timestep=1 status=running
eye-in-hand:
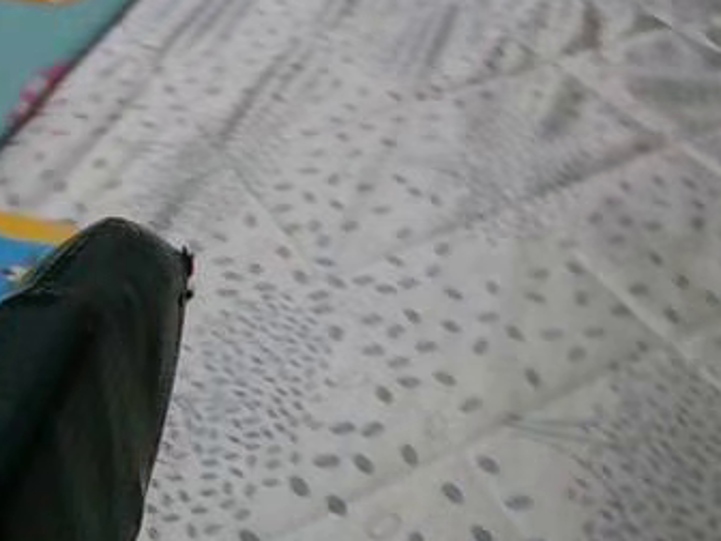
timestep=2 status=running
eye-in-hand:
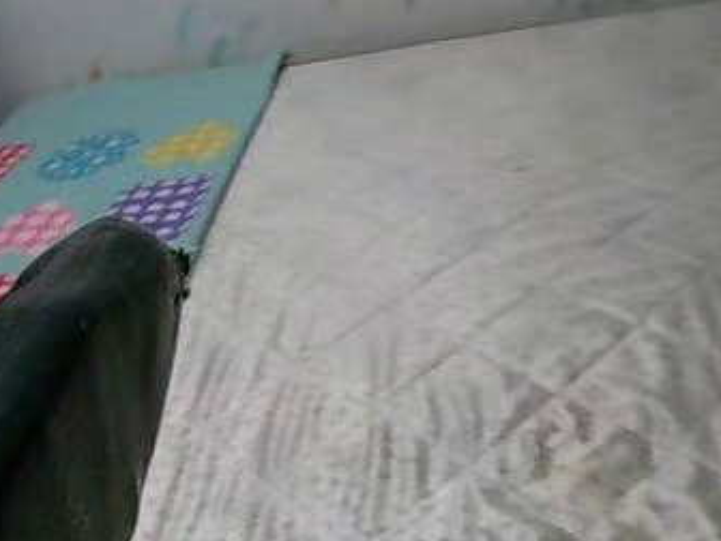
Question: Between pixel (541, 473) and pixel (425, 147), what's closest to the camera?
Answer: pixel (541, 473)

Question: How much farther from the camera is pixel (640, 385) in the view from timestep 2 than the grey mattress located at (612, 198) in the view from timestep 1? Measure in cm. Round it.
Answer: 22

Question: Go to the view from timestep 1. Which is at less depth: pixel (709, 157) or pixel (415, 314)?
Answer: pixel (415, 314)

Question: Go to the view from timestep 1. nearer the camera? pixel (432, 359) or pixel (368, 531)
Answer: pixel (368, 531)

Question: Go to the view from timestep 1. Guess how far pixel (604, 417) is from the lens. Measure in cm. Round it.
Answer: 32

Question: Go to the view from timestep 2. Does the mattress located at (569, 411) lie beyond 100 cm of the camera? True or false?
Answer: False

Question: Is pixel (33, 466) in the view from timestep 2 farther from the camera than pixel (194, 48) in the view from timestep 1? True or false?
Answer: False

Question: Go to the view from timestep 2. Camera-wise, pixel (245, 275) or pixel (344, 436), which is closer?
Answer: pixel (344, 436)

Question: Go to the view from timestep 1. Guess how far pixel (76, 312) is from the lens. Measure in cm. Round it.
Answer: 7

